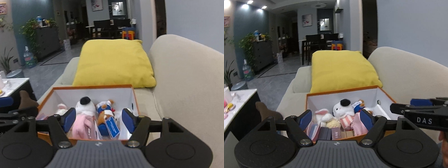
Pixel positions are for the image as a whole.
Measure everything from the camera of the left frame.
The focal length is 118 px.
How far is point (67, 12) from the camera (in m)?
4.332
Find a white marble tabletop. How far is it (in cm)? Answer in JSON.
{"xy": [15, 85], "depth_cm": 80.7}
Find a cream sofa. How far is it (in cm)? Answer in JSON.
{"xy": [179, 86], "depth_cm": 33.0}
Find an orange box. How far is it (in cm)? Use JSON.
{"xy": [92, 87], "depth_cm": 39.7}
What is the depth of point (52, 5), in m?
3.369
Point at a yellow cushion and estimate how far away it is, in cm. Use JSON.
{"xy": [113, 61], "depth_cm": 60.8}
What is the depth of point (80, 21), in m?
4.827
